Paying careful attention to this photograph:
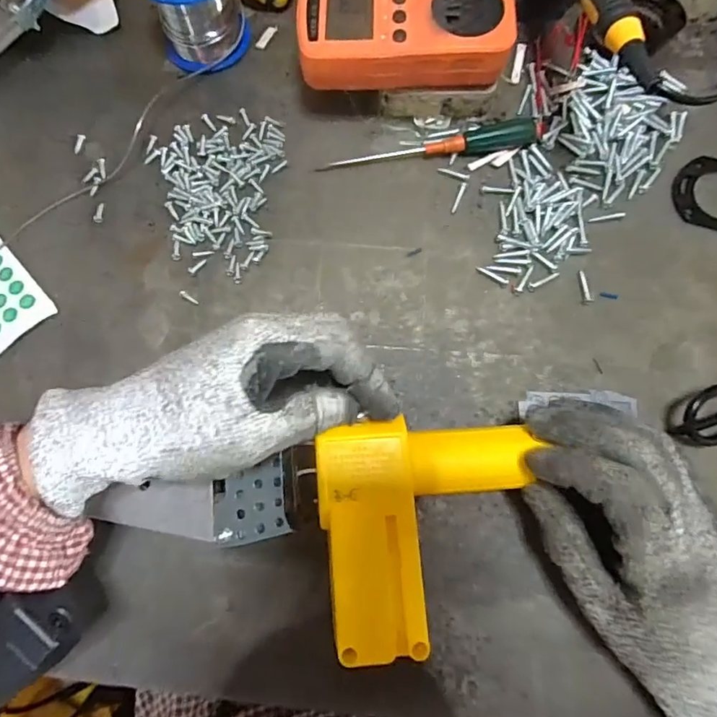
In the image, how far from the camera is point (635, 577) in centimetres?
23.6

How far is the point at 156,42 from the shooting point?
13.88 inches

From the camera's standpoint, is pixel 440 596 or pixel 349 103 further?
pixel 349 103

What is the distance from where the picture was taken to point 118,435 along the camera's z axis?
21.3 centimetres

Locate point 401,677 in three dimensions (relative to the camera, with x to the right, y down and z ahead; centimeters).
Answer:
(2.2, 17.0, 29.1)

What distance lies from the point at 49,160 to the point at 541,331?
1.157ft

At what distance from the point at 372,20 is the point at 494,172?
0.411 feet

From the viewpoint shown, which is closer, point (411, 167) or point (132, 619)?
point (132, 619)

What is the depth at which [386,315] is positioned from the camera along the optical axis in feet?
1.068

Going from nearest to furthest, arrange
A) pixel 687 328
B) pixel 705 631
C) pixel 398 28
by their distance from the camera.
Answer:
pixel 705 631, pixel 398 28, pixel 687 328

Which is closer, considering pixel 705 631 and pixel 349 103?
pixel 705 631

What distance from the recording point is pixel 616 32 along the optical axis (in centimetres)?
25.6

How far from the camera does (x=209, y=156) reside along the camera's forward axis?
33.5cm

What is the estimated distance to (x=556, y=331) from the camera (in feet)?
1.068

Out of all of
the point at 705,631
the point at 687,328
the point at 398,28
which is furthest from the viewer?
the point at 687,328

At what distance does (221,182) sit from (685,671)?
1.182 feet

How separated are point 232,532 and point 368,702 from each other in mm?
116

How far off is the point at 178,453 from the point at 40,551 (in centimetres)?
7.2

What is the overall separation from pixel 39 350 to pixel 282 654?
235 millimetres

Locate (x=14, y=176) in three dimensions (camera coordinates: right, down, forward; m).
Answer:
(-0.239, -0.127, 0.327)

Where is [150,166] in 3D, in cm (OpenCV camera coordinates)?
(-14.5, -13.4, 33.4)

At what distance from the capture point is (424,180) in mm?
339

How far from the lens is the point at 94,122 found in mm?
342
